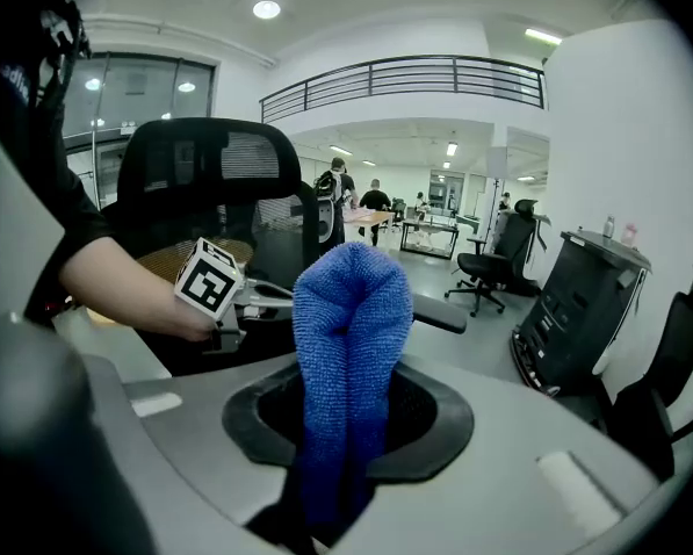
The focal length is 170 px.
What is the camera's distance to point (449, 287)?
2038mm

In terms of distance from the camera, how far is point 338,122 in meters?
2.63

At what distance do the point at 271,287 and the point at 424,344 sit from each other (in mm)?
1360

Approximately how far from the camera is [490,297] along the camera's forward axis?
1586 millimetres

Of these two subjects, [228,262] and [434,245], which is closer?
[228,262]

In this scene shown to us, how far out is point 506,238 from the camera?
4.654 ft

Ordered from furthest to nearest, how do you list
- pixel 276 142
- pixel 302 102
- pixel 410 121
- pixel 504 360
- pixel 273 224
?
pixel 302 102 → pixel 410 121 → pixel 504 360 → pixel 273 224 → pixel 276 142

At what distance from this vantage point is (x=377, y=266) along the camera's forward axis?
71 mm

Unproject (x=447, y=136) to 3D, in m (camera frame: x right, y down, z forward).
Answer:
(2.095, -2.890, 2.638)

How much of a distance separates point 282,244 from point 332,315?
39.4 cm

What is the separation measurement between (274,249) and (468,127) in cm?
362.6

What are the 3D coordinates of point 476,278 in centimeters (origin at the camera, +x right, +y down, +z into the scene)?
(138.3, 2.9, 160.7)

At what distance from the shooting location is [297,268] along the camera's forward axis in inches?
18.19

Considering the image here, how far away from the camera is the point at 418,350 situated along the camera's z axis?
1260 millimetres

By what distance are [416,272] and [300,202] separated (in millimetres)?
2303

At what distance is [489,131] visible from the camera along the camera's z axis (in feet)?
6.01

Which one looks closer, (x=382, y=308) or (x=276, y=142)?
(x=382, y=308)

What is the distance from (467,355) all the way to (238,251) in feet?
5.15

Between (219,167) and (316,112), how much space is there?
4.05m

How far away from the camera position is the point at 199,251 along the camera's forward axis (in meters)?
0.17

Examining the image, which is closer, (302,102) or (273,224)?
(273,224)

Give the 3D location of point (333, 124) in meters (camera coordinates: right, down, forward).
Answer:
(-0.273, -2.963, 2.696)

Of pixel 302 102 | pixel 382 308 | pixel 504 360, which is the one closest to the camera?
pixel 382 308
